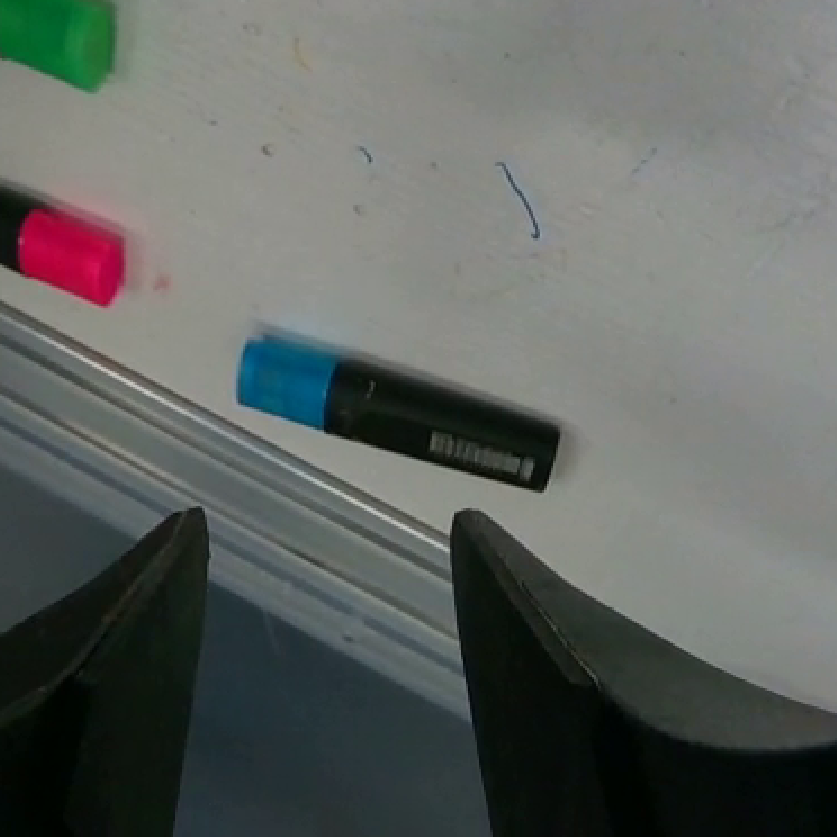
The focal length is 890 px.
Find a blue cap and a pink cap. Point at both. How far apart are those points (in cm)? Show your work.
Blue cap: pixel (284, 376), depth ≈ 29.1 cm
Pink cap: pixel (64, 253), depth ≈ 29.9 cm
Offset across the image ≈ 8.6 cm
Depth offset = 29.9 - 29.1 = 0.8 cm
Total distance = √(offset across the image² + depth offset²) = √(8.6² + 0.8²) = 8.6 cm
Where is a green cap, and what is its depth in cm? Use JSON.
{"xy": [50, 28], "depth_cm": 24.9}
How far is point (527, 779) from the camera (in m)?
0.095
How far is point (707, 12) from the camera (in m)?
0.197
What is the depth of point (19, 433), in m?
0.385
